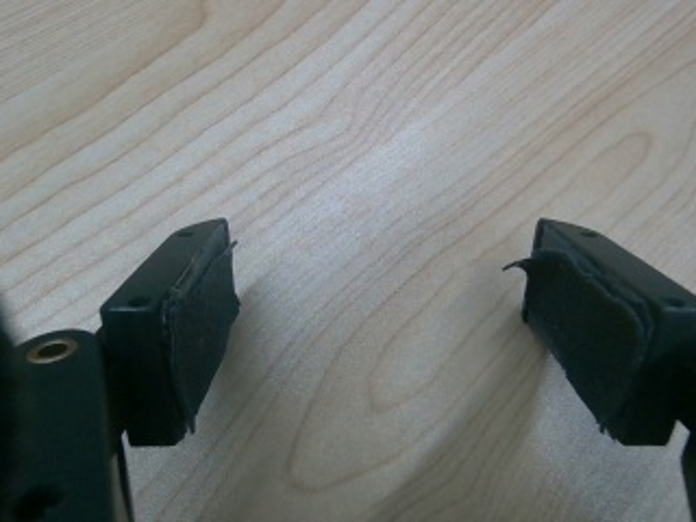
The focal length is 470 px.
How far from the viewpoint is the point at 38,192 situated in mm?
119

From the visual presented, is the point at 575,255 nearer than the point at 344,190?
Yes

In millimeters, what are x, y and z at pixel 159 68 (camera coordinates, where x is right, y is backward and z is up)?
(-56, -140, 57)

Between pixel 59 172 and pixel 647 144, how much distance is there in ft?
0.518

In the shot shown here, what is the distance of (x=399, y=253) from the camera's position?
0.113m

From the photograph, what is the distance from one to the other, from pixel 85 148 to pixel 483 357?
0.376ft

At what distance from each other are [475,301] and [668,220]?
0.056m

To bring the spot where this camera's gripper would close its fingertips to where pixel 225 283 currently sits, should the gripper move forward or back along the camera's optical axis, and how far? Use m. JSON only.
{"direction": "back", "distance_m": 0.023}

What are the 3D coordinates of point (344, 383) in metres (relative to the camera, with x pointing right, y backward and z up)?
(-0.001, -0.099, -0.026)

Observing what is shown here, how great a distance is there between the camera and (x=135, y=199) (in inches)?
4.68

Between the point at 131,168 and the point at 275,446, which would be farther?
the point at 131,168

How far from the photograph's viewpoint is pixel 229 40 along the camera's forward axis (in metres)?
0.146

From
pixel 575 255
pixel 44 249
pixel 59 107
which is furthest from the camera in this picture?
pixel 59 107

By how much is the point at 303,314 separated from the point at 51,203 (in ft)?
0.233

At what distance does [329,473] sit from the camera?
91 mm

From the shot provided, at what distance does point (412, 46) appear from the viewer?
145 mm

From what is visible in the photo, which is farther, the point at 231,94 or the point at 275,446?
the point at 231,94

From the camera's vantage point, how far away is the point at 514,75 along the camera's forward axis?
0.461 ft

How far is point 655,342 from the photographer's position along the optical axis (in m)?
0.063

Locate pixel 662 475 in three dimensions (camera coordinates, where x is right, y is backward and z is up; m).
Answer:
(0.062, -0.092, -0.042)

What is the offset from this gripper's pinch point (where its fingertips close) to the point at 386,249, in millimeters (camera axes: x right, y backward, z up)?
(0, -2, 5)

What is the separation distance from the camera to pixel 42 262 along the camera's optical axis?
110 mm

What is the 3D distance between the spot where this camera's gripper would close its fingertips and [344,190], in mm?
24

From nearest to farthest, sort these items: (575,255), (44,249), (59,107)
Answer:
1. (575,255)
2. (44,249)
3. (59,107)

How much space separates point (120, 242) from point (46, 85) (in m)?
0.061

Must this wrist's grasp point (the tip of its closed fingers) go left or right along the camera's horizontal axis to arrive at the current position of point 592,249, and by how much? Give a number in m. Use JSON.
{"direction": "right", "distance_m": 0.032}

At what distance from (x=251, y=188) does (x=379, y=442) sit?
0.225 ft
